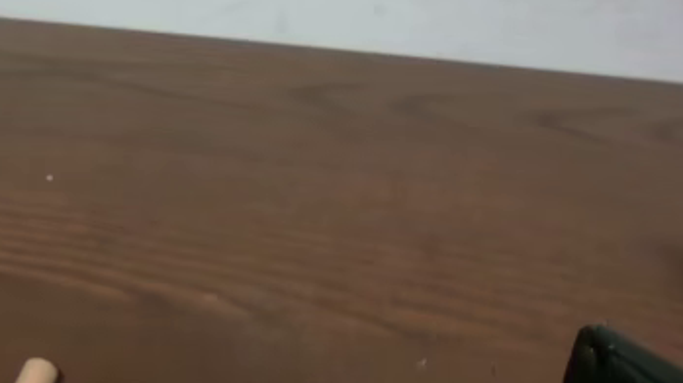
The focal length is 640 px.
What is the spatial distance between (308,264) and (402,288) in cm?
5.3

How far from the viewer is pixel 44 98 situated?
0.473m

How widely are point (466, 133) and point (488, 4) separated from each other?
144 mm

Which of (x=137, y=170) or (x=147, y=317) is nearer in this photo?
(x=147, y=317)

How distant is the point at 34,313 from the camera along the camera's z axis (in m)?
0.306

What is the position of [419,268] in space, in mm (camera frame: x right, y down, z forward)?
(42, 43, 374)

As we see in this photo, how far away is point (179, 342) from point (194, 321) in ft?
0.051

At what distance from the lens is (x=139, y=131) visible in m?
0.453

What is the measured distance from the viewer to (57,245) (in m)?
0.346

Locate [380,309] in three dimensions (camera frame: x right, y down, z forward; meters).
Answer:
(0.019, 0.061, 0.344)

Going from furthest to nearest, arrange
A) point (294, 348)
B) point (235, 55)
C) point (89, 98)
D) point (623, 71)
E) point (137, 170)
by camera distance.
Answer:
point (623, 71) → point (235, 55) → point (89, 98) → point (137, 170) → point (294, 348)

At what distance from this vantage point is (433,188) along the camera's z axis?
0.441 meters

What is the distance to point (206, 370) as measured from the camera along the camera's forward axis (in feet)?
0.973

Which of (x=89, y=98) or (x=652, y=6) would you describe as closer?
(x=89, y=98)

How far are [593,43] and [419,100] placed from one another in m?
0.180

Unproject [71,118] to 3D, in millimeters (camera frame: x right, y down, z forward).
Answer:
(-205, -55, 457)

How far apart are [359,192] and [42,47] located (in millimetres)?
338

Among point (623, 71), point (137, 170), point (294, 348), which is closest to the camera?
point (294, 348)

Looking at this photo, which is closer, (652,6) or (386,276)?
(386,276)

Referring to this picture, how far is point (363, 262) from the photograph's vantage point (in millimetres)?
372

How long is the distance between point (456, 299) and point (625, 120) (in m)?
0.286

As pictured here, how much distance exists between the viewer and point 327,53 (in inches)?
23.58

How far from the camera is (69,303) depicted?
1.033 ft
